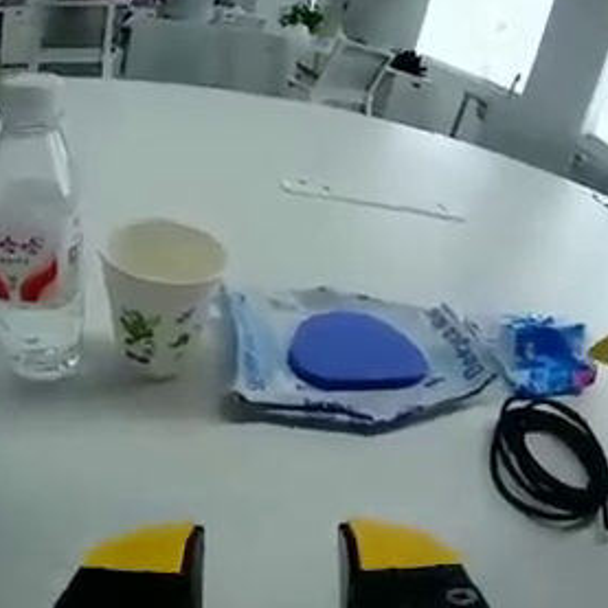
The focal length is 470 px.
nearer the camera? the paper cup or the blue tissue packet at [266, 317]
The paper cup.
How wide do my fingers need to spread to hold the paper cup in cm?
6.1cm.
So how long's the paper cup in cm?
9.2cm.
